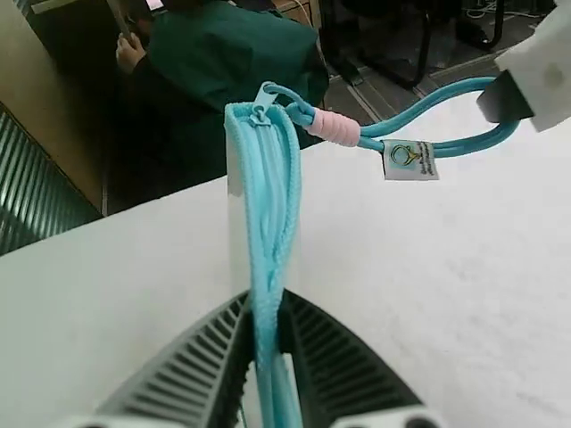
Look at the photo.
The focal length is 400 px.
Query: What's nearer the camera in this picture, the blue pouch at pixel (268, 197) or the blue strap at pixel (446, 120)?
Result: The blue pouch is in front.
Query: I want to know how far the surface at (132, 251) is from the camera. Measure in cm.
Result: 48.7cm from the camera.
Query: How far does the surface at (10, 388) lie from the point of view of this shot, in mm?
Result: 401mm from the camera.
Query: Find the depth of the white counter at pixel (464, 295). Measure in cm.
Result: Close to 37.6cm.
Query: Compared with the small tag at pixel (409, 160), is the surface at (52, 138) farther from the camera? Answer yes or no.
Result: Yes
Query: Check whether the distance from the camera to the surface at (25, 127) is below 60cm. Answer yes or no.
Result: No
